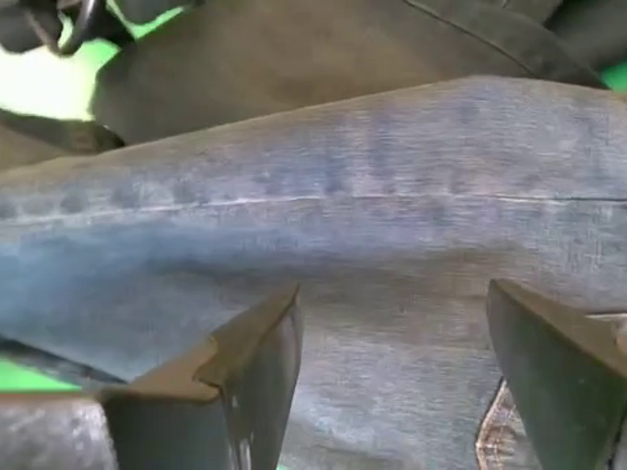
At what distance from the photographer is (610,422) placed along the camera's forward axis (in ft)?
0.191

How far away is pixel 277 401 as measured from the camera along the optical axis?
0.083 metres

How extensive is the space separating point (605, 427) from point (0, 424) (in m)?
0.075

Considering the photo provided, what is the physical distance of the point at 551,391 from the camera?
7.3cm

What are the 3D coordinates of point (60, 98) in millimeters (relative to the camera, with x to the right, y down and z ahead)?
(-235, -128, 418)

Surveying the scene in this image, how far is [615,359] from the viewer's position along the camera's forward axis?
0.197 feet

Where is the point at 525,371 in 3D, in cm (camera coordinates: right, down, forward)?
(4.3, 2.8, 8.2)

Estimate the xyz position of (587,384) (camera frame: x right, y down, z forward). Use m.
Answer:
(0.044, 0.024, 0.063)

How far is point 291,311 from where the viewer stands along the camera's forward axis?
91mm

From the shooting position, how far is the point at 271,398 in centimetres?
7.9

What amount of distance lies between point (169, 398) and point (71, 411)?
1.1 cm

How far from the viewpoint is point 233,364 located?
0.065 m

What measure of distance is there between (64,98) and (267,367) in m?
0.434

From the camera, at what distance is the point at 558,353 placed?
71 mm

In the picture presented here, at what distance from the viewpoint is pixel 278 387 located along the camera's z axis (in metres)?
0.083
